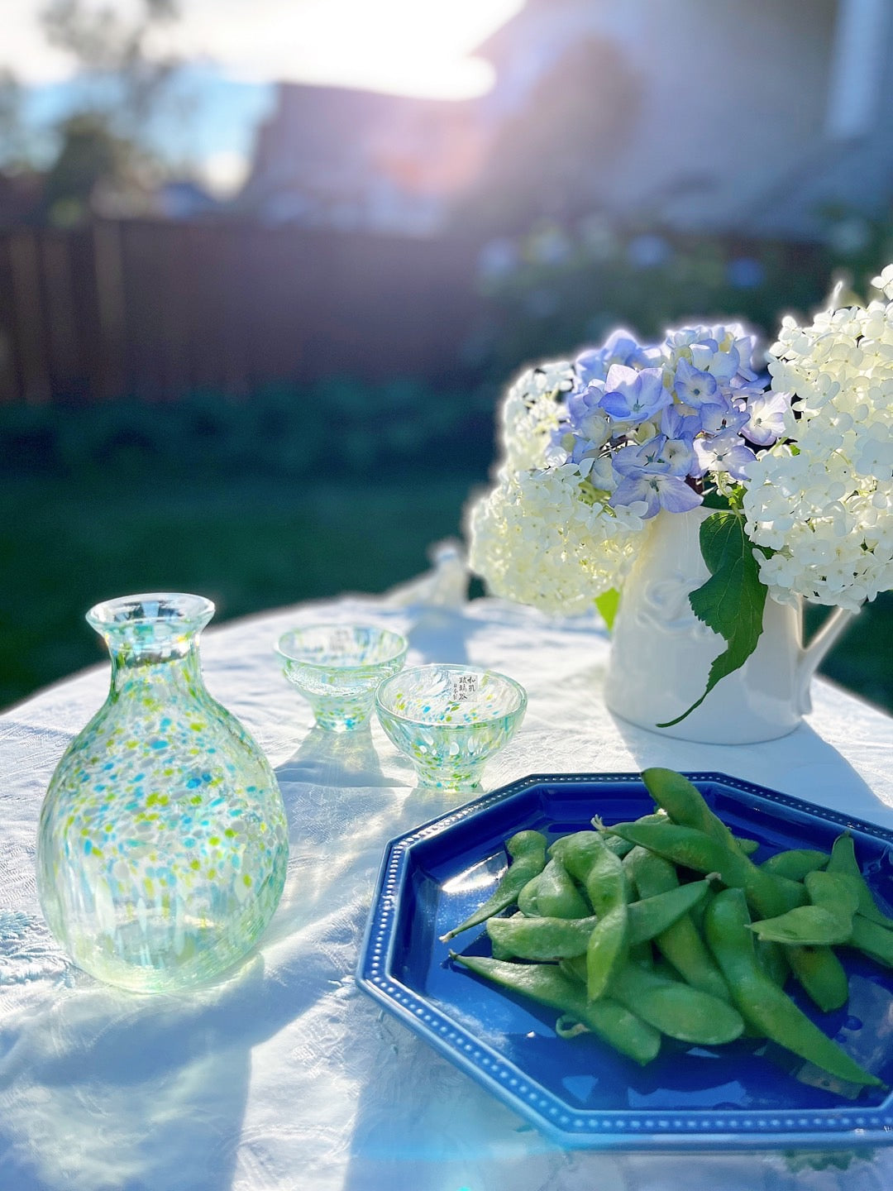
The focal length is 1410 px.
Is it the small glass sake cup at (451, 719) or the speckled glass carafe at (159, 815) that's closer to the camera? The speckled glass carafe.
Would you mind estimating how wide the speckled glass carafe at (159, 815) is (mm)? 84mm.
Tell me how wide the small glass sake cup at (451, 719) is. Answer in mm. 63mm.
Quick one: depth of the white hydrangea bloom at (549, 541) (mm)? 642mm.
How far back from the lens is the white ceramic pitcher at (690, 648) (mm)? 656mm.
